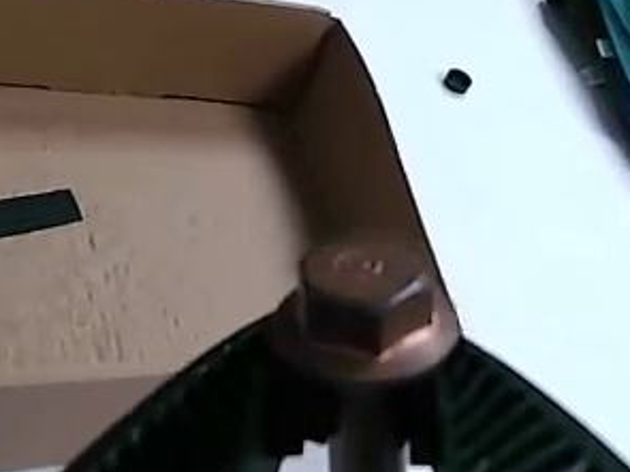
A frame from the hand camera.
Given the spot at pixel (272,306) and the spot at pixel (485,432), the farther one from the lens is the spot at pixel (272,306).
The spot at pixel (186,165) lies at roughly 463 mm from the camera.
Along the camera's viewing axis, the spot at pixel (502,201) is 533 mm out.
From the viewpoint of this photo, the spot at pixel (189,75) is 472 mm away.
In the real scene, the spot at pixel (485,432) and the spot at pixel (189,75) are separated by 387 mm, point to point.
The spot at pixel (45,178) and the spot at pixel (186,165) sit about 64 mm from each other.
